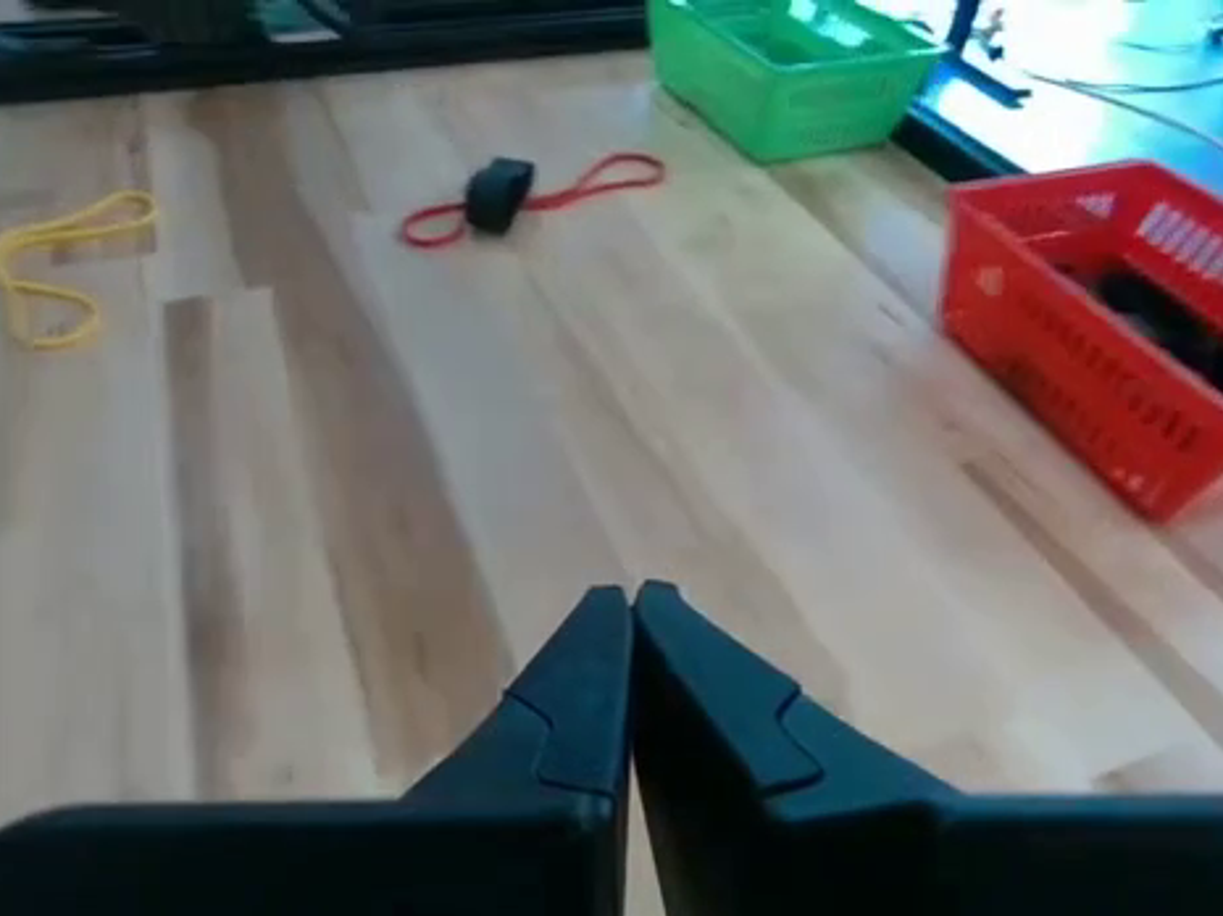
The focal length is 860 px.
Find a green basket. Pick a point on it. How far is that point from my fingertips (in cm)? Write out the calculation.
Where the fingertips would meet: at (639, 619), depth ≈ 10.9 cm
Green basket: at (798, 69), depth ≈ 42.2 cm
Ahead = object depth - fingertip depth = 42.2 - 10.9 = 31.3 cm
Right of the fingertips ≈ 10.9 cm
Down from the fingertips ≈ -21.9 cm
Total distance = √(ahead² + right² + down²) = √(31.3² + 10.9² + (-21.9)²) = 39.7 cm
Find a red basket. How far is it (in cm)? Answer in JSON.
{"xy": [1174, 446], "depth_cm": 27.2}
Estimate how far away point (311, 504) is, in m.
0.281
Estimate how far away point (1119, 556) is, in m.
0.282
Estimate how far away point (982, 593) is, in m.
0.269
